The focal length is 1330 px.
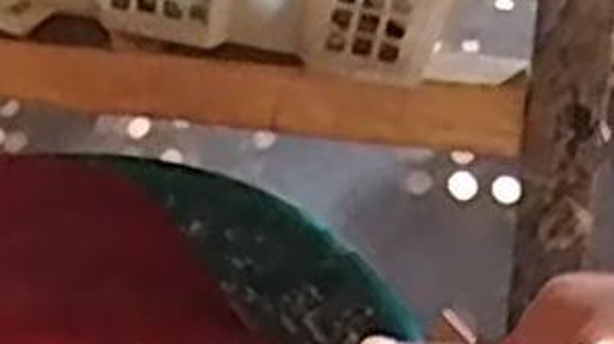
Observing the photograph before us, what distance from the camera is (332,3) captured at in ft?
2.472

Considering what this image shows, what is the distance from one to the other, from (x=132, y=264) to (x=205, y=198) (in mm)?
64

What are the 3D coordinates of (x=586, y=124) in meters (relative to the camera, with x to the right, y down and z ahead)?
(0.159, -0.027, 0.782)

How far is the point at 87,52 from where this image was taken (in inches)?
31.93

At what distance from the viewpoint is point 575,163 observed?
0.796 meters

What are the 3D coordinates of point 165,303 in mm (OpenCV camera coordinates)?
(-91, 86, 861)

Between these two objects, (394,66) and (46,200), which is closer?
(394,66)

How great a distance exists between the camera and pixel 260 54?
2.589ft

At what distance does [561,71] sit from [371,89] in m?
0.109

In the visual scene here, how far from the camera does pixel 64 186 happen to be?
85.8cm

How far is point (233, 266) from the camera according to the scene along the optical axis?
878 millimetres

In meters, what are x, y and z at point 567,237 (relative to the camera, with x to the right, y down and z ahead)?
(0.155, 0.040, 0.816)

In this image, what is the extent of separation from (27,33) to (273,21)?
0.148m

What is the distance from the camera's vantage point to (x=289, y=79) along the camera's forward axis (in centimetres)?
80.0

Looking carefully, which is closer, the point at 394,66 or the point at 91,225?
the point at 394,66

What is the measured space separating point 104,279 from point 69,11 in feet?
0.602

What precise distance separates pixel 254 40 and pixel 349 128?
0.085m

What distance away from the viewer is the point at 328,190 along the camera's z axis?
114.0 cm

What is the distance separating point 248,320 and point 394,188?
299mm

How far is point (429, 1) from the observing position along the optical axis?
74.1 centimetres

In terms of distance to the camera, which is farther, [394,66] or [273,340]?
[273,340]
